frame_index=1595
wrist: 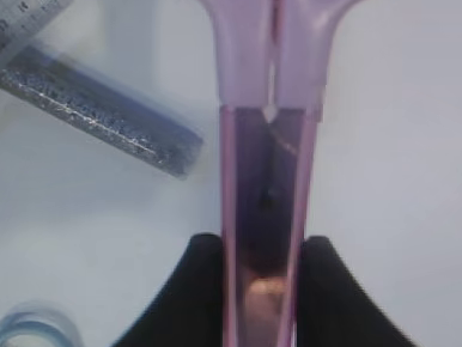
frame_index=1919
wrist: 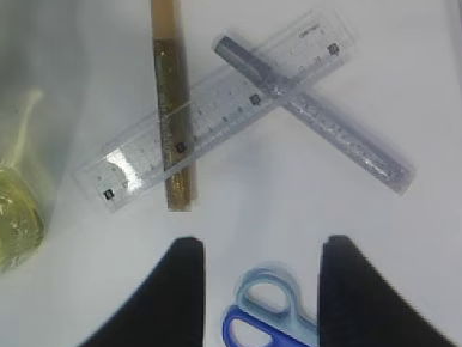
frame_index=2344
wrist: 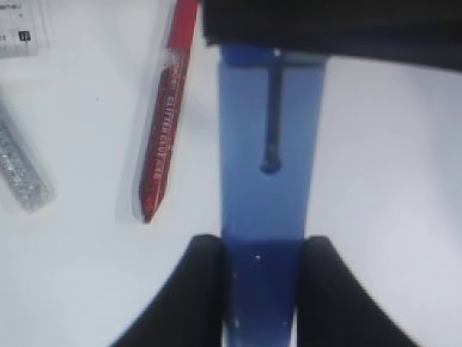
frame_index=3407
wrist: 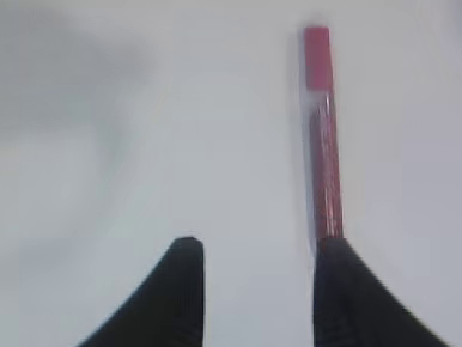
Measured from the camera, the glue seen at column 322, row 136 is 29.4 cm away.
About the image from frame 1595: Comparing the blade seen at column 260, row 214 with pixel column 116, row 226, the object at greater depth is pixel column 116, row 226.
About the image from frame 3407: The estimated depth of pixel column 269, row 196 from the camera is 30.3 cm.
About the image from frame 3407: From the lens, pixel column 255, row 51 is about 29.5 cm away.
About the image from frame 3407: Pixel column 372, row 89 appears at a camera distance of 30.3 cm.
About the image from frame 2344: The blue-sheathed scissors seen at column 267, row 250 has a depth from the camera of 10.8 cm.
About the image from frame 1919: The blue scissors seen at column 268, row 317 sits 34.2 cm from the camera.
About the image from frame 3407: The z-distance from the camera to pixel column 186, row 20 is 29.0 cm.
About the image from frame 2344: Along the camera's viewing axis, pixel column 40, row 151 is 30.3 cm out.
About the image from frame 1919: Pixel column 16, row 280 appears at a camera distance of 37.5 cm.
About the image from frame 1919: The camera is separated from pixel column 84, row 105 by 35.4 cm.
